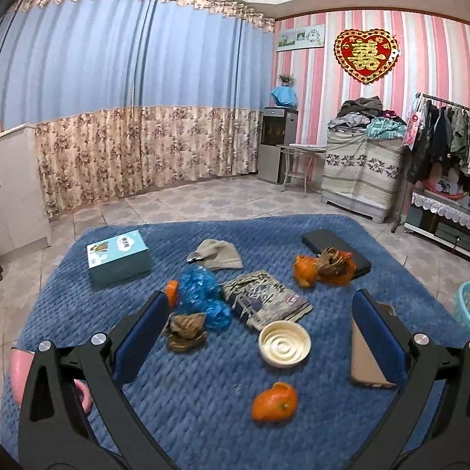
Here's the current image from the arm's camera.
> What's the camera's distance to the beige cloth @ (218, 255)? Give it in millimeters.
393 millimeters.
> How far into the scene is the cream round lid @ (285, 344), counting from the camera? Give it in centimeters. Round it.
25 centimeters.
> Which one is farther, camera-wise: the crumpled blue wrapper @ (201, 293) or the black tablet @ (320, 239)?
The black tablet.
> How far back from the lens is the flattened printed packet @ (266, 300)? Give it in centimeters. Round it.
31 centimeters.
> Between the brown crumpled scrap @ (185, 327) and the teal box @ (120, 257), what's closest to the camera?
The brown crumpled scrap.
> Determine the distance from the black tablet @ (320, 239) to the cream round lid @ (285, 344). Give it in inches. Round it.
11 inches.
